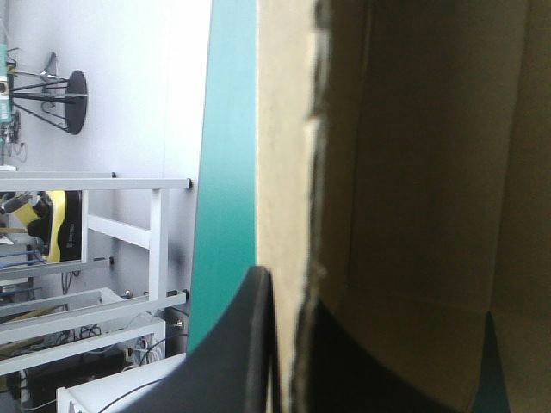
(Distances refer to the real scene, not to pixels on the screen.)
The spot at pixel (89, 271) and the spot at pixel (206, 368) sit about 3.2 m from each other.
The scene depth at the spot at pixel (118, 261) is 2.6 m.
The direct distance between the spot at pixel (34, 99) and the spot at pixel (104, 157) works out to 1.0 m.
